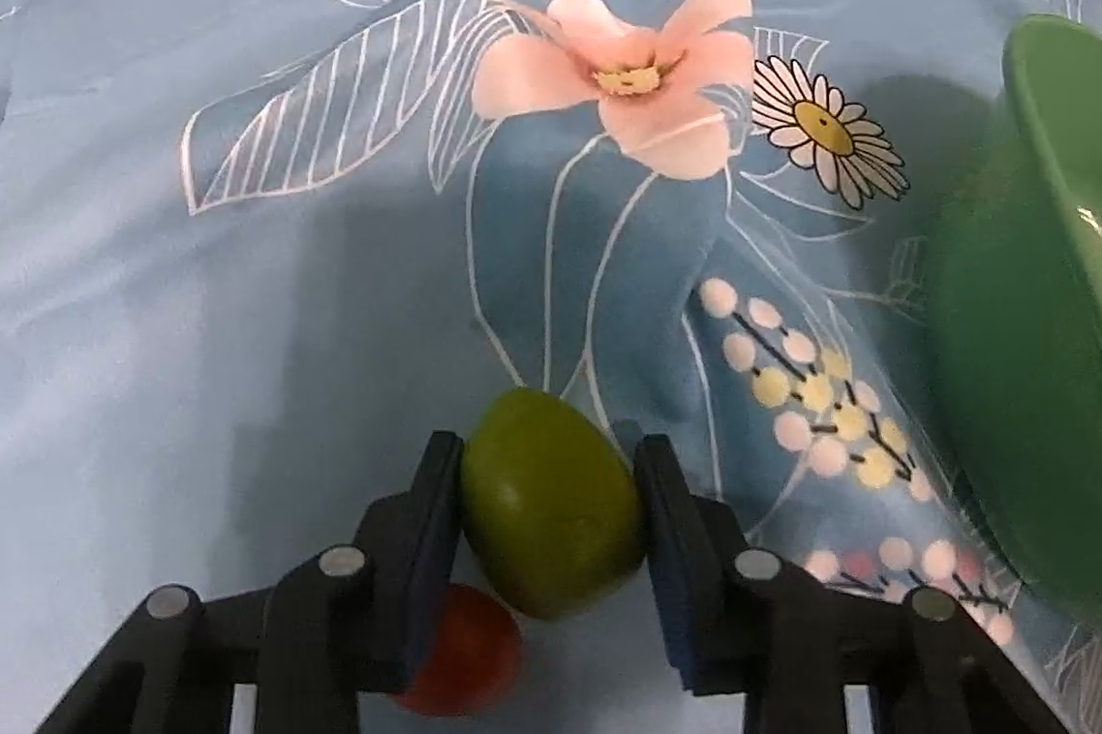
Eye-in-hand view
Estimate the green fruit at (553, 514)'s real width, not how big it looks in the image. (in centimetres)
3.1

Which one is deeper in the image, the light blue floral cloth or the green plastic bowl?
light blue floral cloth

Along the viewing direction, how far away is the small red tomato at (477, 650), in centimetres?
8.9

